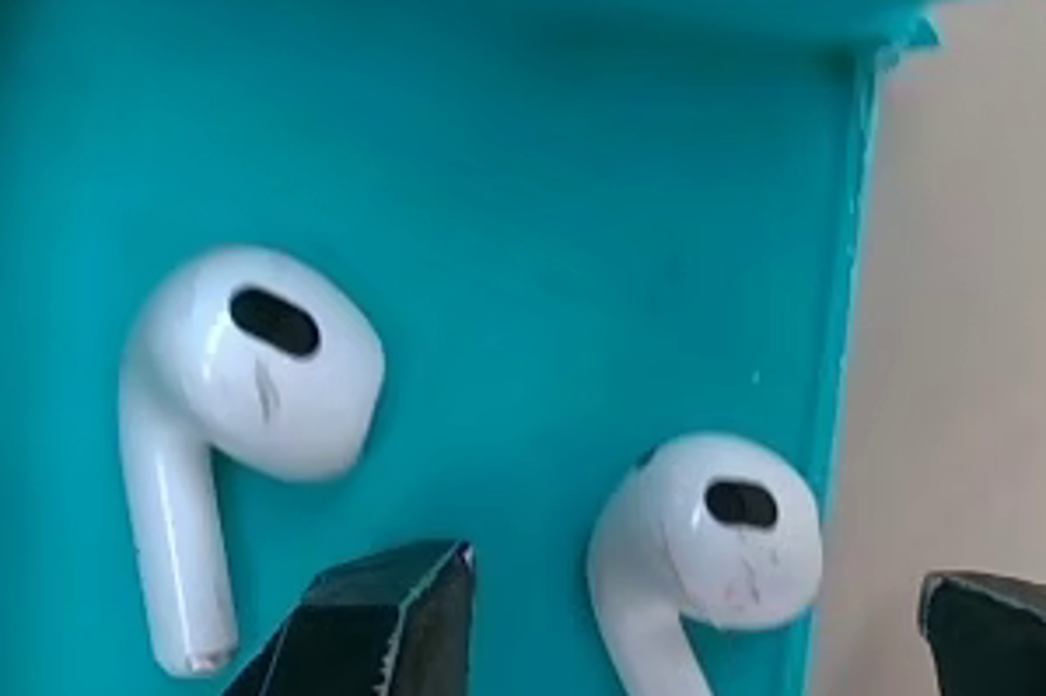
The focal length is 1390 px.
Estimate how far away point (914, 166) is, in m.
0.114
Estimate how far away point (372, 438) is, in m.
0.107
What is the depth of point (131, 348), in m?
0.100
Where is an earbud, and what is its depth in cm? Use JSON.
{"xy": [253, 365], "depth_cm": 9.6}
